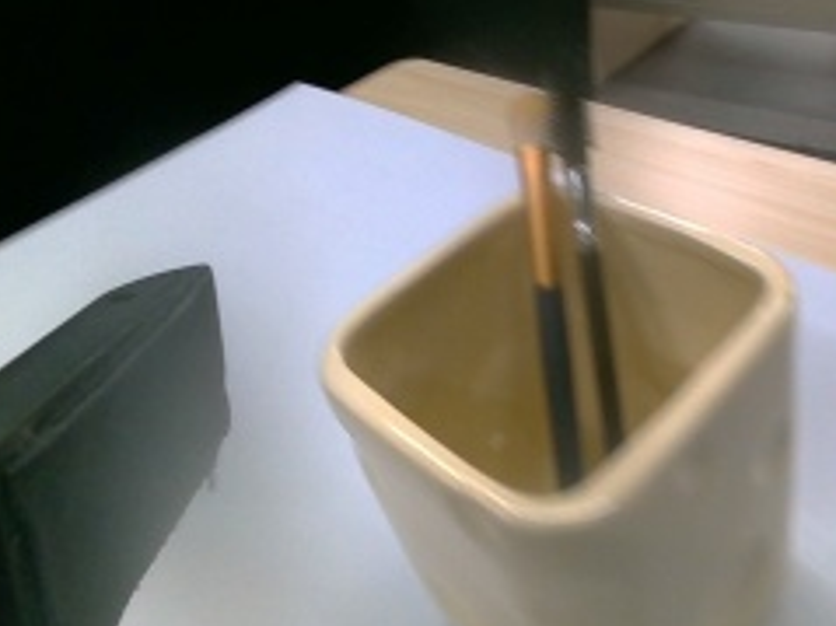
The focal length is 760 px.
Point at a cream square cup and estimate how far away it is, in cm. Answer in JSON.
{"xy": [624, 568], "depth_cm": 13.2}
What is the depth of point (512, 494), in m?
0.126
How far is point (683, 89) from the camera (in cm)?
180.9
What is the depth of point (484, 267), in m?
0.195
